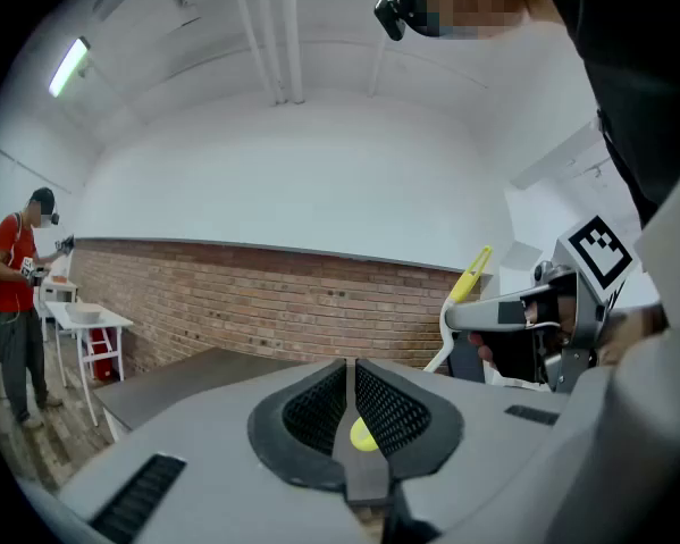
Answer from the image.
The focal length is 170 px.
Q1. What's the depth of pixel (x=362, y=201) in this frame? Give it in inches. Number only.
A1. 39.4

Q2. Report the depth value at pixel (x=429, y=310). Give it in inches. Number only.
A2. 41.4

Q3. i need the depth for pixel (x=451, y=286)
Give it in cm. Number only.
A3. 108.8

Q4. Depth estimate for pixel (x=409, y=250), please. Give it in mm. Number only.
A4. 969

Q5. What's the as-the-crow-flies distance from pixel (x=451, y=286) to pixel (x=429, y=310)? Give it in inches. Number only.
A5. 9.9

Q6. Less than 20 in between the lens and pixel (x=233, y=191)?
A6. no

